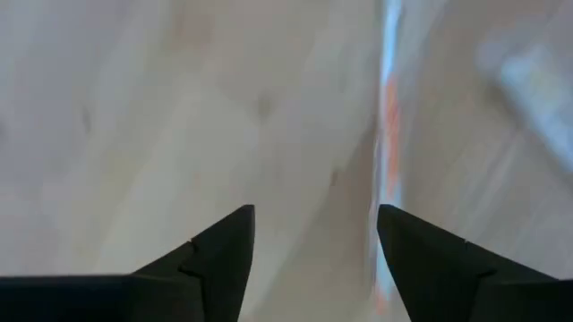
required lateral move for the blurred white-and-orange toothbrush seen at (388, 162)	right
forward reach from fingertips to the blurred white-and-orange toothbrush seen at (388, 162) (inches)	1.6
